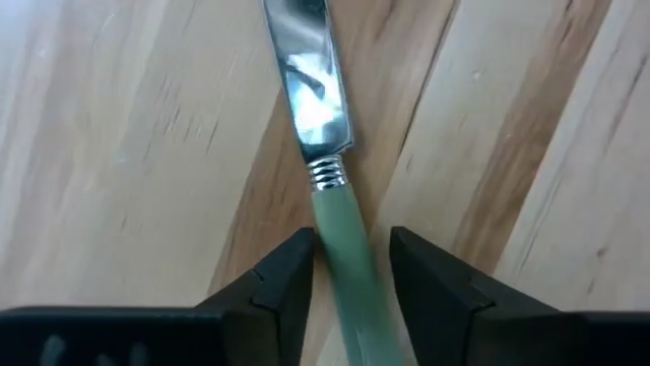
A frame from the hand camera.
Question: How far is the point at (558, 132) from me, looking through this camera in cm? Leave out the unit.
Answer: 9.3

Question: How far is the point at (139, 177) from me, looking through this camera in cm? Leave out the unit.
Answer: 9.9

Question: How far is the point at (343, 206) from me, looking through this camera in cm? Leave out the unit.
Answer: 8.9

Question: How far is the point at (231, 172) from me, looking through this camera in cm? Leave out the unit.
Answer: 9.8

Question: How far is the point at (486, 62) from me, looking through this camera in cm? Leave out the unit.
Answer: 9.2

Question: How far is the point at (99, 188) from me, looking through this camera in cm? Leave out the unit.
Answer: 10.0

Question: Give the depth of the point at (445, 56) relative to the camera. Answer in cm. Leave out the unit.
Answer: 9.2

